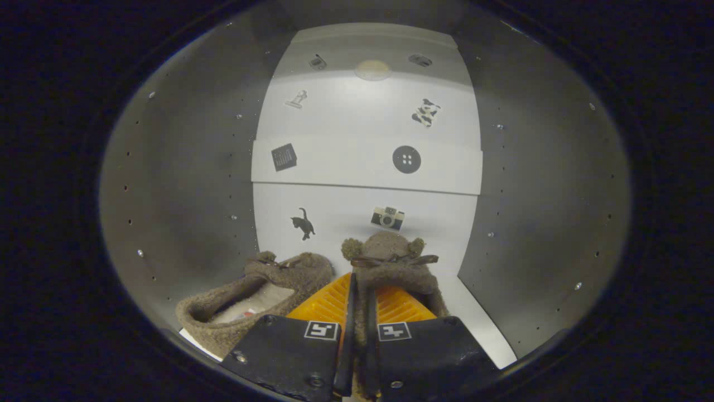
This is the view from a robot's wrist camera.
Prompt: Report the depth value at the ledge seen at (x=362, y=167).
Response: 22.8 cm

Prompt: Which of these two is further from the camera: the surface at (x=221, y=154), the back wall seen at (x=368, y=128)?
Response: the back wall seen at (x=368, y=128)

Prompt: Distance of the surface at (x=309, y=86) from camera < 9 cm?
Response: no

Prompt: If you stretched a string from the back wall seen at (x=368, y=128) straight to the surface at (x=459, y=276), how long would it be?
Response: 29.8 cm

